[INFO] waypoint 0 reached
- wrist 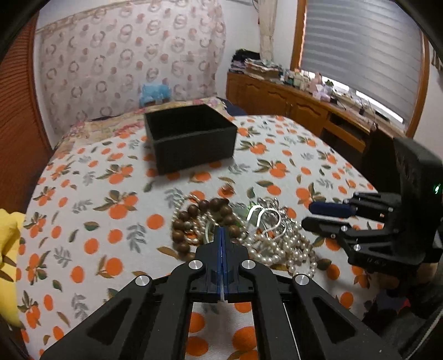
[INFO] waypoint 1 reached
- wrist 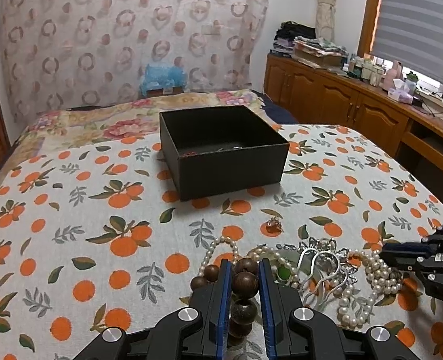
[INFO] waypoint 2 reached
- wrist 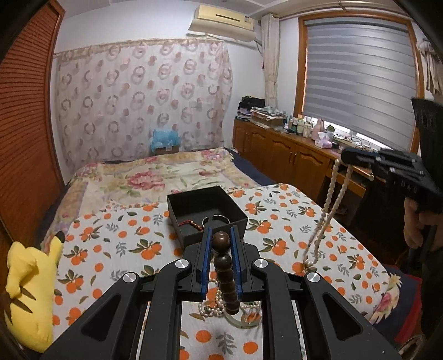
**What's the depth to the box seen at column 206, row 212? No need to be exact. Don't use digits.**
forty centimetres

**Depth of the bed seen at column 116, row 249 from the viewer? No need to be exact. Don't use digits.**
twenty-eight centimetres

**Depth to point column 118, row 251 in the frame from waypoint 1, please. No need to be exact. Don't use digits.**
twenty-one centimetres

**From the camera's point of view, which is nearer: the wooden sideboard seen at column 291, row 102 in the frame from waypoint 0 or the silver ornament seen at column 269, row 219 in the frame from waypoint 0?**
the silver ornament

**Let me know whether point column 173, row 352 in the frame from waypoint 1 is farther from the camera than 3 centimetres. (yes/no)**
yes

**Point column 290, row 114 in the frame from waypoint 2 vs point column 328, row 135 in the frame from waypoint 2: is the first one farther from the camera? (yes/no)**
yes

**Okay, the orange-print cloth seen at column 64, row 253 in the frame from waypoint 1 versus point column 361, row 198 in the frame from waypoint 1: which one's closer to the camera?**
the orange-print cloth seen at column 64, row 253 in the frame from waypoint 1

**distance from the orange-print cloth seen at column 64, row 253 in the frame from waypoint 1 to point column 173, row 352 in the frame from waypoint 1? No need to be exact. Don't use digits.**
twenty centimetres

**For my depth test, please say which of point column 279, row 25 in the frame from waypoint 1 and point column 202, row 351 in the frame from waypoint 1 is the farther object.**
point column 279, row 25 in the frame from waypoint 1

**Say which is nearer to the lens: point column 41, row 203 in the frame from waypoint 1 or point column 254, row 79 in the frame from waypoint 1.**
point column 41, row 203 in the frame from waypoint 1

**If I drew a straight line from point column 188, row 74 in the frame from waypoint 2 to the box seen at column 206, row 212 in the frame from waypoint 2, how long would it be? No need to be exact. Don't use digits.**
two hundred two centimetres

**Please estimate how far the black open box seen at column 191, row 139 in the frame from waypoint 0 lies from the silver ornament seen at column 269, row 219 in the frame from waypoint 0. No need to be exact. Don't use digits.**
fourteen centimetres

